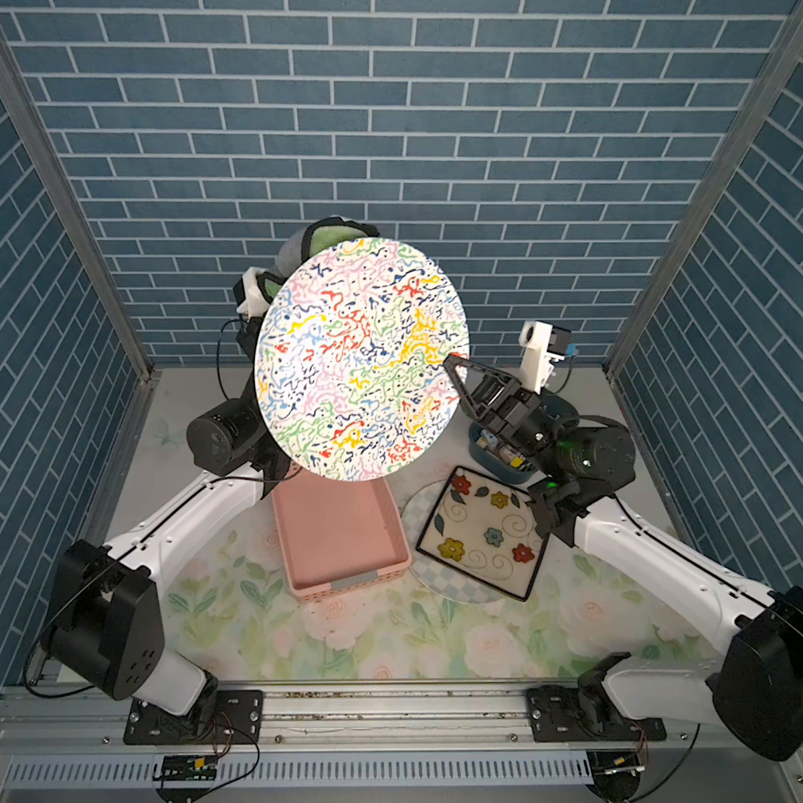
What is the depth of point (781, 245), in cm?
78.3
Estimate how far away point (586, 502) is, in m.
0.58
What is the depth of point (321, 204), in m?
0.95
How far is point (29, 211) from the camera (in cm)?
84.2
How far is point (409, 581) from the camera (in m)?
0.88
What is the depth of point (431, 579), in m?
0.89
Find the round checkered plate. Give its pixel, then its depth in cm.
(454, 583), 88.5 cm
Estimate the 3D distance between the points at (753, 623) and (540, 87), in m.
0.80
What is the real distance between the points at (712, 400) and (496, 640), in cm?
60.1
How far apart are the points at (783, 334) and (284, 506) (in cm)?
89.6
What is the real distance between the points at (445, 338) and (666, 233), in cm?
74.5
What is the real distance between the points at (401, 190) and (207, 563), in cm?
78.1
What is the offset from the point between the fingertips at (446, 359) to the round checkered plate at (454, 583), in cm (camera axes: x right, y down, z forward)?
6.9, 36.9, 31.6
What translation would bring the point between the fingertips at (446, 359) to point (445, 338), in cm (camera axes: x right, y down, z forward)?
-0.4, -2.2, -1.2
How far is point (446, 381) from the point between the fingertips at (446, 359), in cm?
2.6
